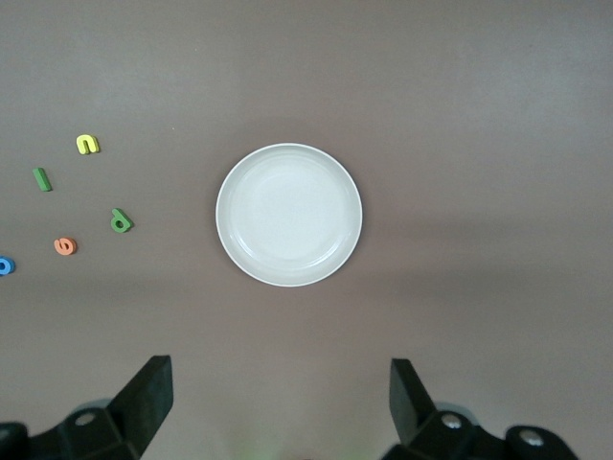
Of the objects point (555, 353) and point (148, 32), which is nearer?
point (148, 32)

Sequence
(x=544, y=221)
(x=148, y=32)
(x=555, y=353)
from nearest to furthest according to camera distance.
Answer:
(x=148, y=32) → (x=544, y=221) → (x=555, y=353)

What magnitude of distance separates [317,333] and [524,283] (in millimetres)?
321

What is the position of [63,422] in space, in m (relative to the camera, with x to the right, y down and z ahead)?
(-0.069, 0.053, 0.103)

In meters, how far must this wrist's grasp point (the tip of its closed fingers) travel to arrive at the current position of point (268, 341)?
0.43

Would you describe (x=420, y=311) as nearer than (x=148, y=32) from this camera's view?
No

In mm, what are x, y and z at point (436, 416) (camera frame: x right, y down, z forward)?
(37, 54, 108)

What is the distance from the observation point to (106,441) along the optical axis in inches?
3.86

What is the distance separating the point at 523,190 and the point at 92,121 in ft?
1.97

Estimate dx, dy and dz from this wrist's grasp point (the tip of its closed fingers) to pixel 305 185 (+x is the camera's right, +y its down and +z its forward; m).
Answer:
(0.005, -0.123, 0.348)

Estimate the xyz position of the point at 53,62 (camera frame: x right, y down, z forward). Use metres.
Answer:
(-0.331, -0.218, 0.475)

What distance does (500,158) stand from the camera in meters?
0.51

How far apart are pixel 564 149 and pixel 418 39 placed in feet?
0.83

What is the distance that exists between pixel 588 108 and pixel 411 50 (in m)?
0.25

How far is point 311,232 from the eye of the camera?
0.53 meters

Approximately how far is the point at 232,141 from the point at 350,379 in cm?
40.7

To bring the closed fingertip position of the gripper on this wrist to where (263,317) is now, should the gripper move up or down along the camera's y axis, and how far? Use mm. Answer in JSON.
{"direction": "down", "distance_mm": 71}

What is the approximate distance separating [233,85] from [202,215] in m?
0.18

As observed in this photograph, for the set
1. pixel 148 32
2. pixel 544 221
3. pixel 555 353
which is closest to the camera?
pixel 148 32

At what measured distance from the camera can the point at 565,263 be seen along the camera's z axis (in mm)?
545

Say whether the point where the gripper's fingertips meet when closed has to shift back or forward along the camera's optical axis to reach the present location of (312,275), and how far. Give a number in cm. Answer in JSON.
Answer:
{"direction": "forward", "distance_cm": 36.8}

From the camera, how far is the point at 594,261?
0.55m

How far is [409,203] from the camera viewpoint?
523mm

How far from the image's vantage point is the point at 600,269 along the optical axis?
0.55 meters

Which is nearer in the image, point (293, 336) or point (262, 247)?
point (262, 247)

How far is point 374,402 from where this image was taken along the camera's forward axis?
0.60 metres

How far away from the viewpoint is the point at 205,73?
48.0 centimetres
